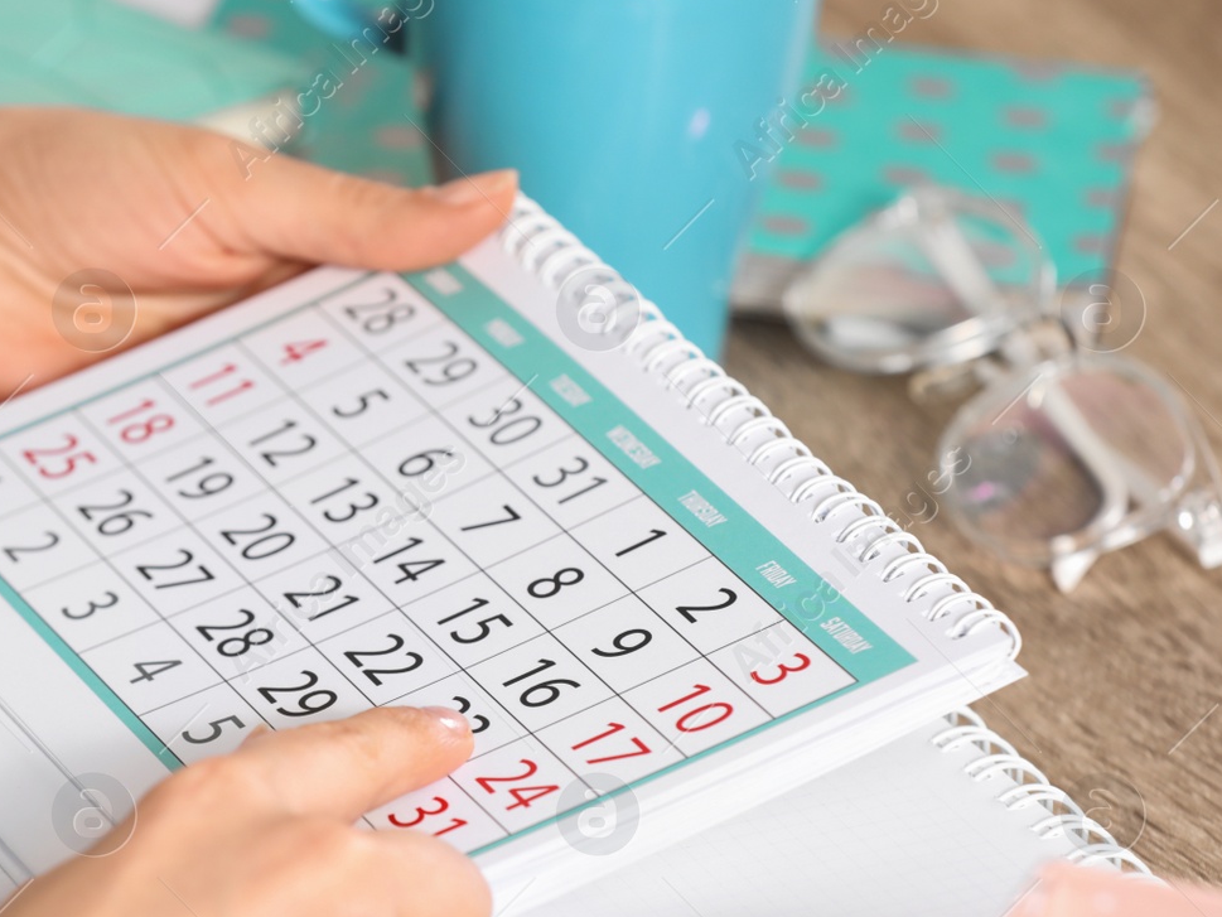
Would you mind estimating how wide the white spiral binding wire seen at (759, 434) is? In cm, please.
0.9 centimeters

Compare the eyeglasses with the spiral bound calendar: which one is closer to the camera?
A. the spiral bound calendar
B. the eyeglasses
A. the spiral bound calendar

